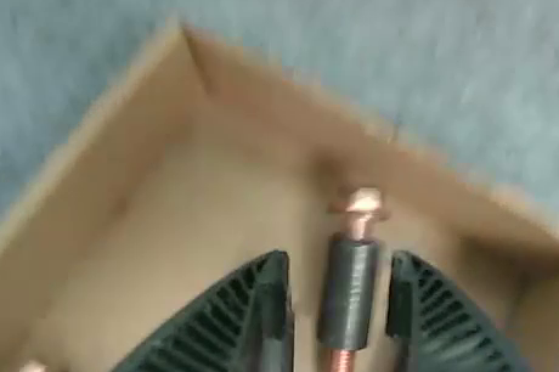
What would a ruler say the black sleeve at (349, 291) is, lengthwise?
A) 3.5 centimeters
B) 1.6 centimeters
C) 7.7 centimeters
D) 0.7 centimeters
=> A)
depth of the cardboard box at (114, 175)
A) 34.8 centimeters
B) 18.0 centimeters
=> B)
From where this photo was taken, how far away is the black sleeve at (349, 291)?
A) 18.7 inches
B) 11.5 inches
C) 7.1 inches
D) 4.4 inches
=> C)
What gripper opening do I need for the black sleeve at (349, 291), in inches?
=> 0.6 inches
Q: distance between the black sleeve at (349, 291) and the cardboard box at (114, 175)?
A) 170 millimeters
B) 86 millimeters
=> B)
